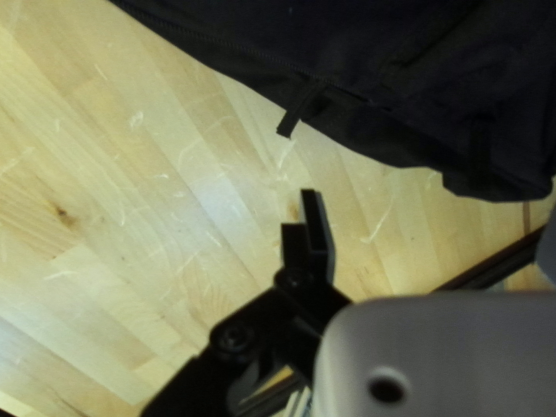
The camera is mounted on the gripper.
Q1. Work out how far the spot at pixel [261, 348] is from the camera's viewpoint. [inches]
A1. 4.1 in

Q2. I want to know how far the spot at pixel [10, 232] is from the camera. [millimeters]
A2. 268 mm

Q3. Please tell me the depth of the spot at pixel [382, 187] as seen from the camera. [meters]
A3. 0.352 m

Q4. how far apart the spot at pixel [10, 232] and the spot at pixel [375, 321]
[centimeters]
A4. 27.0 cm

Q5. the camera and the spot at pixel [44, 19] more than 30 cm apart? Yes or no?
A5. no

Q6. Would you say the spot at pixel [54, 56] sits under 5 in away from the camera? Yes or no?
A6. no

